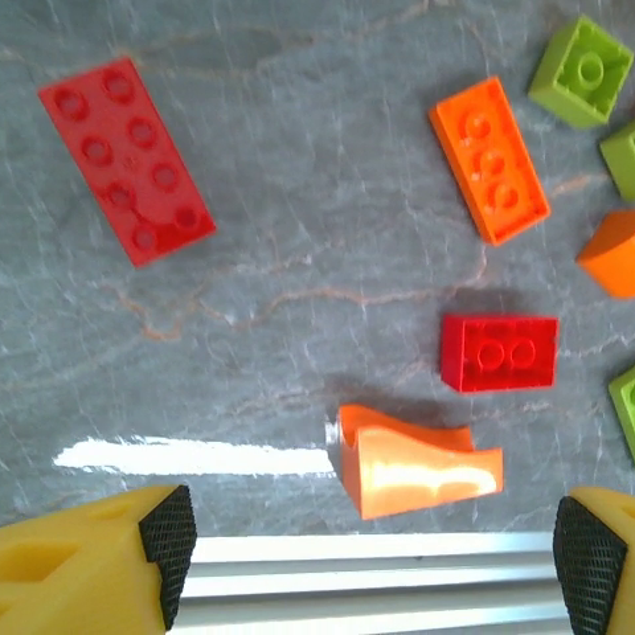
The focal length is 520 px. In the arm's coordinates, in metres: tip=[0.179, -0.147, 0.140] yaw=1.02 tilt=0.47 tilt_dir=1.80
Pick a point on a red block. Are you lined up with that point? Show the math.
Red block: pixel (107, 122)
Going straight down, the gripper lands at: (270, 364)
Error right in the picture ≈ -0.053 m
Error up in the picture ≈ 0.091 m
Picture right, in the arm's axes = (cos(yaw), sin(yaw)) = (cos(1.02), sin(1.02)) = (0.523, 0.852)
Picture up, in the arm's axes = (-sin(yaw), cos(yaw)) = (-0.852, 0.523)
Move = error right × picture right + error up × picture up = -0.053 × (0.523, 0.852) + 0.091 × (-0.852, 0.523) = (-0.105, 0.002) m
New position = tip + move = (0.179, -0.147) + (-0.105, 0.002) = (0.074, -0.145) m
Length of the move = √((-0.105)² + 0.002²) = 0.105 m
Lined up (within 0.02 m)? 0.105 ≥ 0.02, so no
